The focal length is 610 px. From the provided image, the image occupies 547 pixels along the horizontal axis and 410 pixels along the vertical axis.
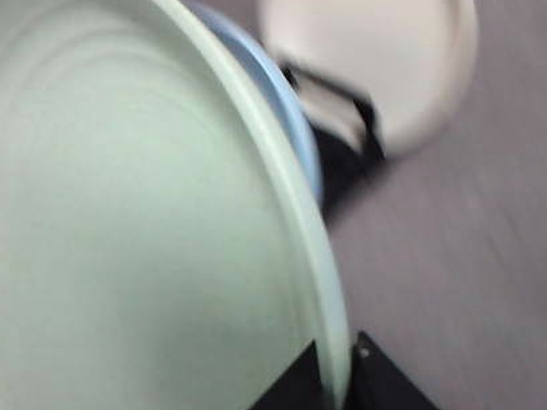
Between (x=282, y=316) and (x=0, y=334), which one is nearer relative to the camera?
(x=282, y=316)

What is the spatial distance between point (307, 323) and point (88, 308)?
105mm

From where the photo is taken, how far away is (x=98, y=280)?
195 mm

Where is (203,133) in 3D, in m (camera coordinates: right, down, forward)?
(-0.017, -0.018, 0.158)

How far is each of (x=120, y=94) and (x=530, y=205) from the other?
0.366m

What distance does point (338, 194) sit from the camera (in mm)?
489

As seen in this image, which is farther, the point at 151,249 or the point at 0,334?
the point at 0,334

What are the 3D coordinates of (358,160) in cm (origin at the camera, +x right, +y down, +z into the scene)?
(6.8, -3.6, 49.1)

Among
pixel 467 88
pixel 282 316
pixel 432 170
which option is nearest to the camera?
pixel 282 316

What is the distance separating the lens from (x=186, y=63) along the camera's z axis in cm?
15.9

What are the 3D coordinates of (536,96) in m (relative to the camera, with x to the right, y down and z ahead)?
(0.226, -0.094, 0.510)

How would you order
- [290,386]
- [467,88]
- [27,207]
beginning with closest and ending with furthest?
1. [290,386]
2. [27,207]
3. [467,88]

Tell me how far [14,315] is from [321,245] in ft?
0.499

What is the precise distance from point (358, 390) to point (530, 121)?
453 millimetres

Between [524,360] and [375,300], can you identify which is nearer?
[524,360]

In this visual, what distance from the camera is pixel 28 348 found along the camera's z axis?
0.222m

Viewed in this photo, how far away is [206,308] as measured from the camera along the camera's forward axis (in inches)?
6.46

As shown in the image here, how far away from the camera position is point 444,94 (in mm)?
448

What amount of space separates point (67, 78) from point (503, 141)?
393 mm

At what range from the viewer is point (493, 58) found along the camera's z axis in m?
0.547

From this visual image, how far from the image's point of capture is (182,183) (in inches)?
6.50

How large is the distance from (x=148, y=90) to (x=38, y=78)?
47mm

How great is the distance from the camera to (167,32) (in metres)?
0.158
